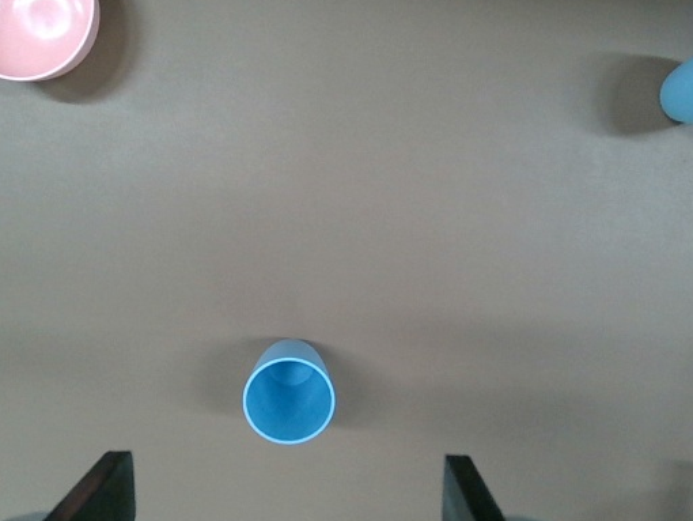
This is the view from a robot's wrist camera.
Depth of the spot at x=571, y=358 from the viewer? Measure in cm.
The depth of the spot at x=571, y=358 is 56.2 cm.
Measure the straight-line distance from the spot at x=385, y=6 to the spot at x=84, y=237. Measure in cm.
As the crow flies, the spot at x=385, y=6 to the spot at x=84, y=237 is 37.2 cm.
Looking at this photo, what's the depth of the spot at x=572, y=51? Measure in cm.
The distance between the lens and the spot at x=572, y=51 is 52.0 cm.
